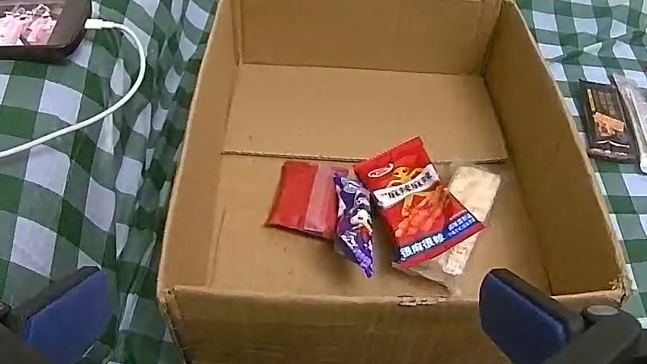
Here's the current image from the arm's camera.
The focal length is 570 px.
- So that the arms' paths don't cross, which object should the left-hand arm in the image handle, the phone or the red packet located at [304, 202]?
- the phone
- If the frame were rotated by one half-turn, where would the purple packet located at [355, 239] sit relative to the phone, left or right?
- left
- Because of the red printed snack bag located at [423, 216], which side of the frame is the safe lane, left or right?
- left
